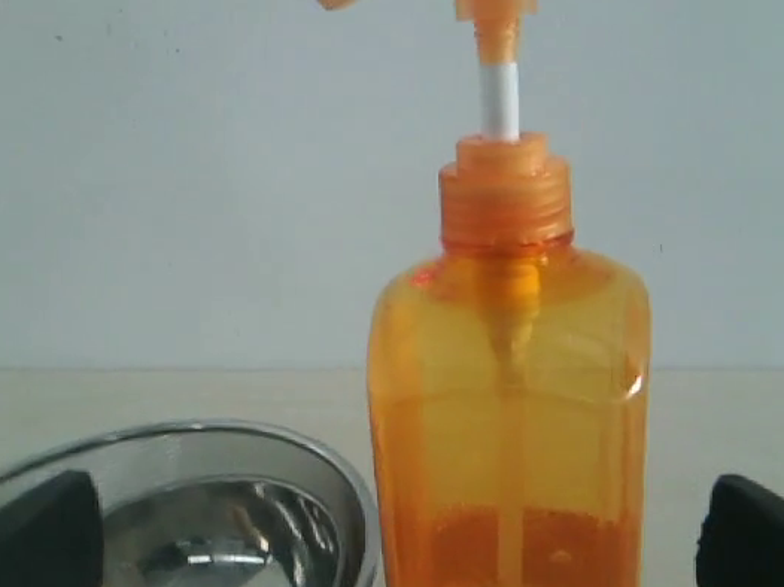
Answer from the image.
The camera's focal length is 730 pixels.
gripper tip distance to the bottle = 7.6 cm.
